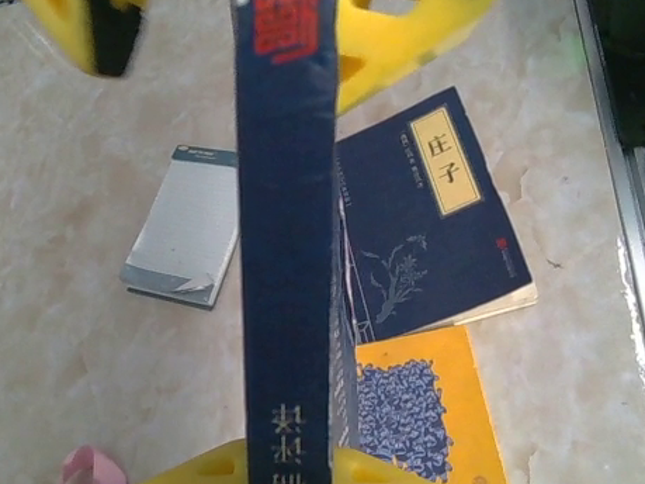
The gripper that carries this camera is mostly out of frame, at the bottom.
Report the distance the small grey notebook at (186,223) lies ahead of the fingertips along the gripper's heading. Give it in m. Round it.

0.40 m

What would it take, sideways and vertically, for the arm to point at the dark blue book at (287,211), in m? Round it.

left 0.00 m and up 0.05 m

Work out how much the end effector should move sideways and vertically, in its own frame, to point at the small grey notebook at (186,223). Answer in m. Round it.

left 0.10 m and down 0.11 m

